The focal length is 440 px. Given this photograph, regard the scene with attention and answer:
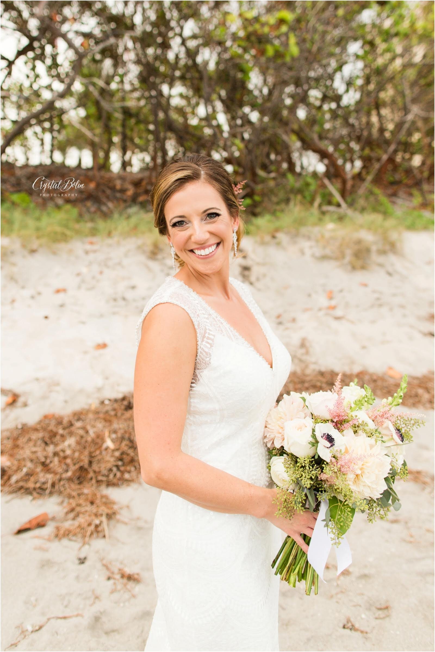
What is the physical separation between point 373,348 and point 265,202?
3.38m

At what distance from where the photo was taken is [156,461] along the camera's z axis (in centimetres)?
145

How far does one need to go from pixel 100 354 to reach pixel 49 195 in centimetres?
365

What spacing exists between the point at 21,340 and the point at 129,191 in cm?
377

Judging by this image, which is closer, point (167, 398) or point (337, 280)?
point (167, 398)

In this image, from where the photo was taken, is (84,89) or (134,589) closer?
(134,589)

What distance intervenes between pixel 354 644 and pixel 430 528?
1232mm

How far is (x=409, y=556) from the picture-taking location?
3.15 m

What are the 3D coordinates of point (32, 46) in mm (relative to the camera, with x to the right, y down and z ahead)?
(-2607, -3936, 6188)

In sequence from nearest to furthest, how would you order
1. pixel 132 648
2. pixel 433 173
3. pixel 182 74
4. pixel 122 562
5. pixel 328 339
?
pixel 132 648 → pixel 122 562 → pixel 328 339 → pixel 182 74 → pixel 433 173

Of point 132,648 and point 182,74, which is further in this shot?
point 182,74

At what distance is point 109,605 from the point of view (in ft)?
8.91

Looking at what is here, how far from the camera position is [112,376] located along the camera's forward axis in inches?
191

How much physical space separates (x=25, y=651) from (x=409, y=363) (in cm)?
488

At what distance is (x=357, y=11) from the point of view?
23.4 ft

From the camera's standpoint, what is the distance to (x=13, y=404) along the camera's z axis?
437 centimetres

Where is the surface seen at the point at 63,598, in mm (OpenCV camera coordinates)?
(-959, 1695, 2734)

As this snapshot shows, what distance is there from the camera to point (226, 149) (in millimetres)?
7355

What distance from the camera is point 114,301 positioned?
5789mm

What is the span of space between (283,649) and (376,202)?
25.7 ft

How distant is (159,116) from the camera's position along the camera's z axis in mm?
7508

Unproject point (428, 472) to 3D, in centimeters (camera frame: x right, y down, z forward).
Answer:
(190, 132, 396)

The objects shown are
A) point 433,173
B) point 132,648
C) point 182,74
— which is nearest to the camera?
point 132,648
